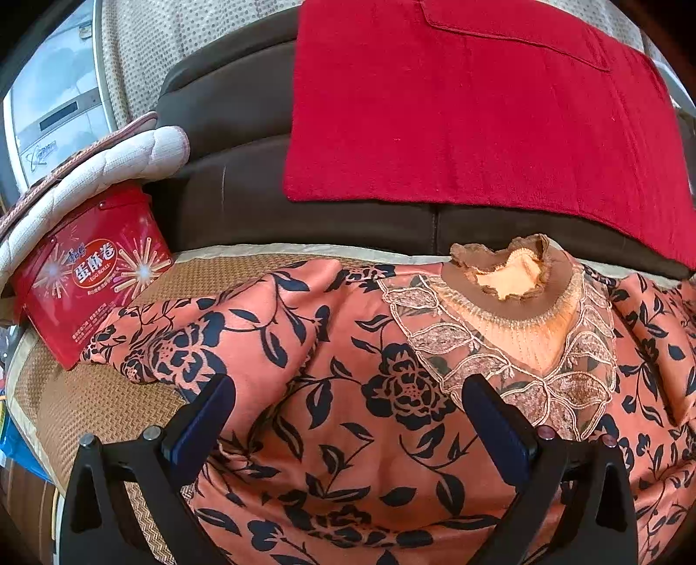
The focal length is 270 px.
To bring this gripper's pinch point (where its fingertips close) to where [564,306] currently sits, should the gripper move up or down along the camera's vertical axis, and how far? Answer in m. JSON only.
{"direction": "up", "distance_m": 0.029}

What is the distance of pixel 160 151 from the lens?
31.2 centimetres

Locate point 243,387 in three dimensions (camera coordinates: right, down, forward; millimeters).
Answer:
(-60, 51, 143)

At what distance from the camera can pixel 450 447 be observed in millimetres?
147

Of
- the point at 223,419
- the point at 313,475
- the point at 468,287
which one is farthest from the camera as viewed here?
the point at 468,287

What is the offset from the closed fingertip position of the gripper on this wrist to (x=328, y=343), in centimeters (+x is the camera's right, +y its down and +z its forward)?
(-1.5, 0.3, 9.5)

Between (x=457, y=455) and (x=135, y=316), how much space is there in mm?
388

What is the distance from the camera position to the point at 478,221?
1.120 feet

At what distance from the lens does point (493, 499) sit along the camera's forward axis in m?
0.112

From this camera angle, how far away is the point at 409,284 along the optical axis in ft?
0.866

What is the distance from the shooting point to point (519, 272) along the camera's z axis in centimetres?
25.1

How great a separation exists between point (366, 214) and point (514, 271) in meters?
0.217

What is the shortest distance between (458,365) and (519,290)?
0.116 m

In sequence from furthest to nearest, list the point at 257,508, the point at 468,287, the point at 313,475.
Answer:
the point at 468,287 → the point at 313,475 → the point at 257,508

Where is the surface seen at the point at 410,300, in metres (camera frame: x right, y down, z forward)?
(0.061, 0.001, 0.249)

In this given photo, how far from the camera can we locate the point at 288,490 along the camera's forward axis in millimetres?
139

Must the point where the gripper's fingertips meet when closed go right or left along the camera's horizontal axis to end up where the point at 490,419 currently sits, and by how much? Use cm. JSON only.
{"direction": "right", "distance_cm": 5.0}

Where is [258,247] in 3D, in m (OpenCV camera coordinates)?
(-0.140, -0.082, 0.404)

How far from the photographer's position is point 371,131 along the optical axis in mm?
329

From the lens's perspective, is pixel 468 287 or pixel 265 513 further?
pixel 468 287

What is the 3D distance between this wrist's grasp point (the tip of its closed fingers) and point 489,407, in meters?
0.072

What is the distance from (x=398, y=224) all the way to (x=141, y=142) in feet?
1.428

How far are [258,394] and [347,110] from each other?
15.32 inches

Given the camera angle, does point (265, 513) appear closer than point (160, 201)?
Yes

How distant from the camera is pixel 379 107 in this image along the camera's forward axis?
0.319 meters

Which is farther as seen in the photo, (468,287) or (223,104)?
(223,104)

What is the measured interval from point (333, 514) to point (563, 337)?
0.716ft
